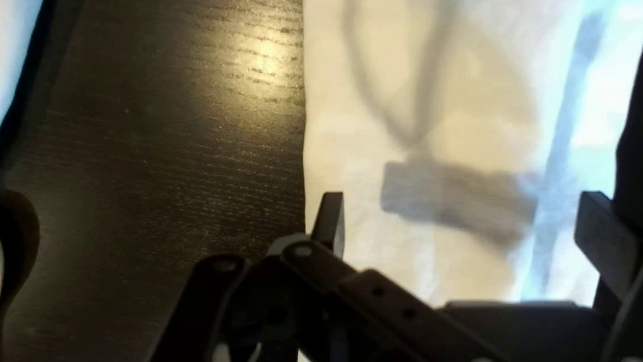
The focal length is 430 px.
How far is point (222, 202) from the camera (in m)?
0.251
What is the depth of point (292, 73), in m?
0.218
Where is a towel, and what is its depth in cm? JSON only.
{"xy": [475, 35], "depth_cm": 18.4}
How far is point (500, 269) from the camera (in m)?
0.204
